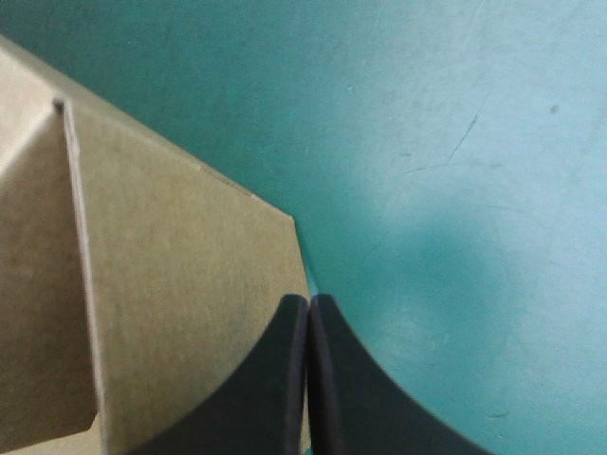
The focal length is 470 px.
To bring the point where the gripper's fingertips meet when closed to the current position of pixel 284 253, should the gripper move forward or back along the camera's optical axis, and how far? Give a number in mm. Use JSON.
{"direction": "forward", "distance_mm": 108}

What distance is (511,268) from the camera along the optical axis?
235 mm

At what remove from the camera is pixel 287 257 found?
0.770 ft

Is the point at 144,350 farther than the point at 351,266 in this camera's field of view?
No

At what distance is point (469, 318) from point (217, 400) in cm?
19.6

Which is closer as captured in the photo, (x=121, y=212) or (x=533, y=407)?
(x=121, y=212)

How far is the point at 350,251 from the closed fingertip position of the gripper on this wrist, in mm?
139

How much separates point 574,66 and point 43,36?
323 mm

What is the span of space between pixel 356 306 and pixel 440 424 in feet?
0.628

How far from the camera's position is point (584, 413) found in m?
0.224

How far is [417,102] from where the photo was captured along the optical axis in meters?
0.250

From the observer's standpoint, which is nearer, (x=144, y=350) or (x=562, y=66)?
(x=144, y=350)

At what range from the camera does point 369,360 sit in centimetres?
8.8

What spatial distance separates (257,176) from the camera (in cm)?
27.5

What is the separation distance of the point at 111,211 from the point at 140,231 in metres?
0.011

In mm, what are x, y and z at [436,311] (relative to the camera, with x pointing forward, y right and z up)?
(245, 70, -55)

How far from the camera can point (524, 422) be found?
23.2 centimetres

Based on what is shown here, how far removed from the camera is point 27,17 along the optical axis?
0.323 m

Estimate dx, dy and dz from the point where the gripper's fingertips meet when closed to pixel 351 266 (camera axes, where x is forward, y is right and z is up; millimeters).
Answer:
(136, 26, -2)

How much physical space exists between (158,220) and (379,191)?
0.520ft

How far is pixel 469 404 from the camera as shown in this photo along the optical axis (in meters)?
0.240

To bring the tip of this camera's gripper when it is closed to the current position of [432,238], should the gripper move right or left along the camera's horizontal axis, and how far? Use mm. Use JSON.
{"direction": "right", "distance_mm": 67}

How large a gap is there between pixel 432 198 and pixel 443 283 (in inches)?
1.76

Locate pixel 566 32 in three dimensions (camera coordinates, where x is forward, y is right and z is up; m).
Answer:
(0.230, 0.128, 0.084)

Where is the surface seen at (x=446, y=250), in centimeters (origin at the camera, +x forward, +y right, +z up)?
(24.4, 7.5, -2.4)
